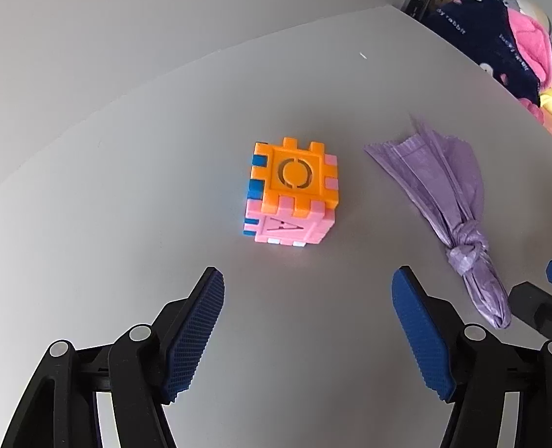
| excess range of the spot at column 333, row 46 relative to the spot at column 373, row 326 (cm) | 11 |
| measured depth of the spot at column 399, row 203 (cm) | 18 |
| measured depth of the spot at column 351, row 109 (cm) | 21 |
